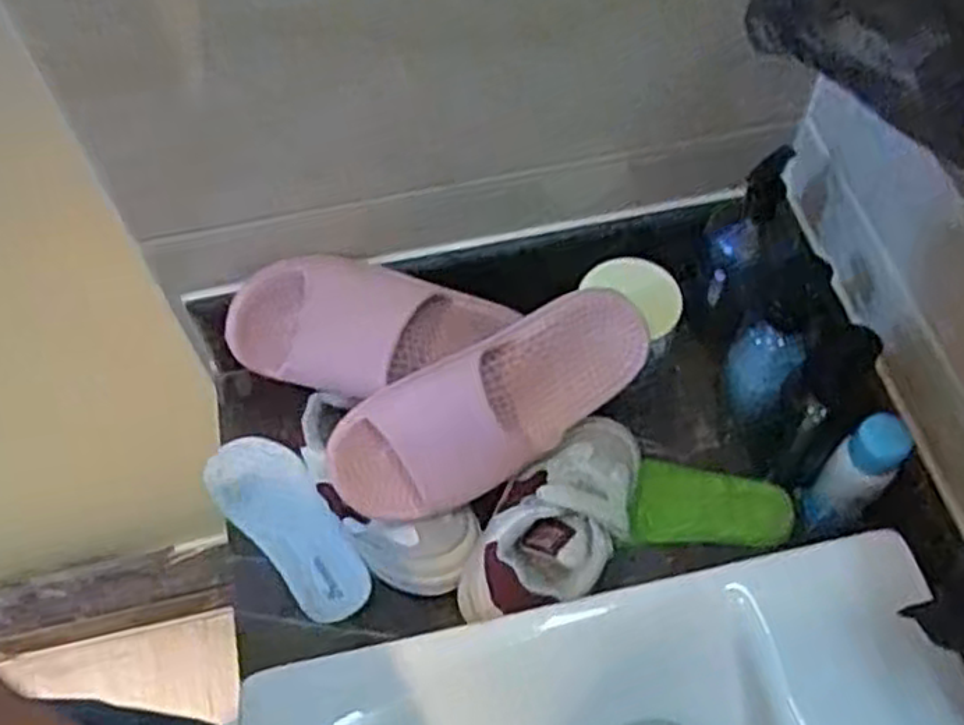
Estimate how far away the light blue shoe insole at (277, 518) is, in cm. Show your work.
Edge pixels: (229, 442), (352, 615)
Physical size ≈ 16.7 cm
Size in the image = √((352 - 229)² + (615 - 442)²) = 212 px
Focal length ≈ 920 px
Depth = focal length · physical size / size in the image = 920 · 16.7 / 212 = 72.5 cm
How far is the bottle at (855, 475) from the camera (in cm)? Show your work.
Edge pixels: (907, 427), (800, 536)
Physical size ≈ 10.8 cm
Size in the image = √((907 - 800)² + (536 - 427)²) = 153 px
Depth = focal length · physical size / size in the image = 920 · 10.8 / 153 = 64.9 cm
